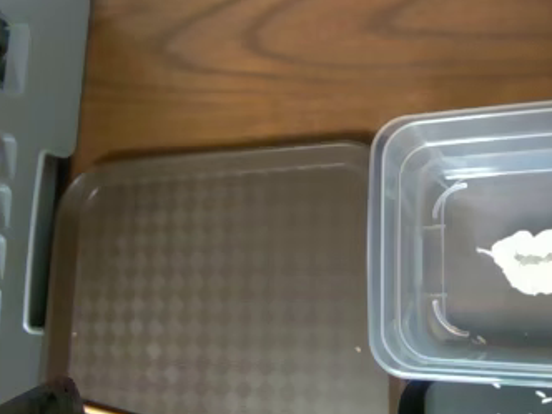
1. Work out how far point x=2, y=75 is from the camera's viewpoint.
a) 39.5in
b) 18.2in
c) 8.4in
b) 18.2in
2. Compare point x=65, y=399 with point x=105, y=132: which one is closer to the camera?
a) point x=105, y=132
b) point x=65, y=399
b) point x=65, y=399
3. Say which is more distant from the camera: point x=60, y=278 or point x=403, y=233.
a) point x=60, y=278
b) point x=403, y=233
a) point x=60, y=278
4. Quick one: depth of point x=77, y=35?
a) 20.3in
b) 32.0in
a) 20.3in
5. Range to point x=52, y=364?
a) 9.5in
b) 18.1in
b) 18.1in
6. Let me check the distance from point x=52, y=364 to point x=403, y=233.
a) 50.4in
b) 25.4in
c) 12.8in
d) 6.4in
c) 12.8in
